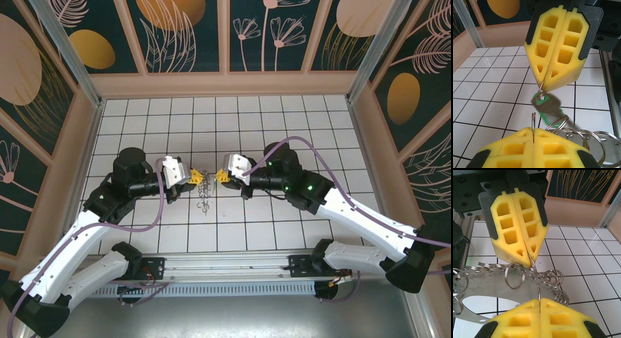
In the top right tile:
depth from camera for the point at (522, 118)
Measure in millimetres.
437 millimetres

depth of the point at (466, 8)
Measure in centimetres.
74.7 centimetres

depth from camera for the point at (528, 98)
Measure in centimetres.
49.5 centimetres

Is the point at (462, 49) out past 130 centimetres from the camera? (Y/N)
N

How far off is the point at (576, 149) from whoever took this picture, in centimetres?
6.5 centimetres

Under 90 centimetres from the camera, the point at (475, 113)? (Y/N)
Y

